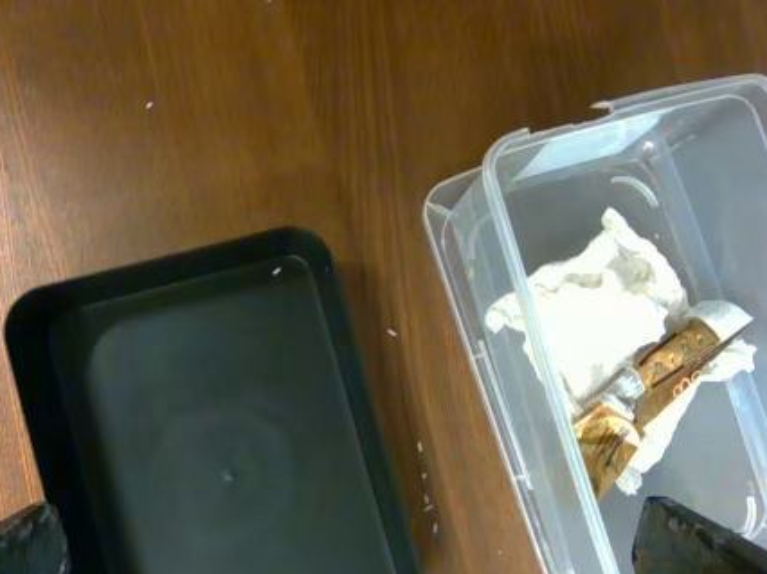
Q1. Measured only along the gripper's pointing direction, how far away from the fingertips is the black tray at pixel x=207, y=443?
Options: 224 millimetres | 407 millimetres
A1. 224 millimetres

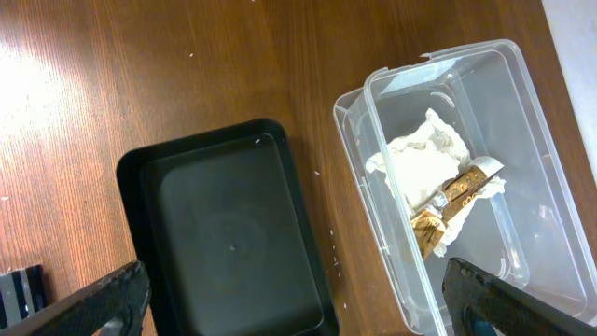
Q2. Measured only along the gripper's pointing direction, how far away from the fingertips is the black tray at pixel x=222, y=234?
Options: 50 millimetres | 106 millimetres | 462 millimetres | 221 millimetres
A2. 221 millimetres

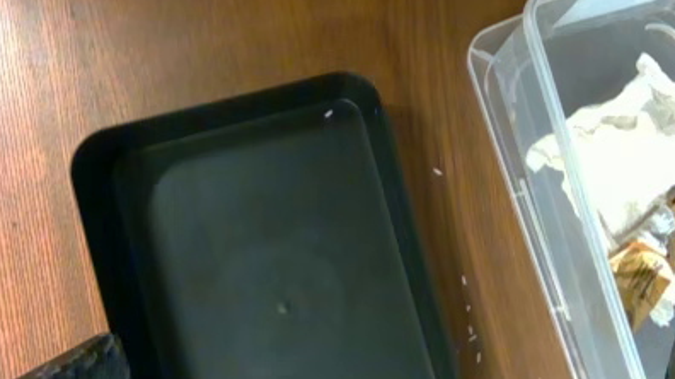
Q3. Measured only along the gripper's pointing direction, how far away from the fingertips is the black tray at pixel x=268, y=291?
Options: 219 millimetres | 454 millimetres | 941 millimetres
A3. 219 millimetres

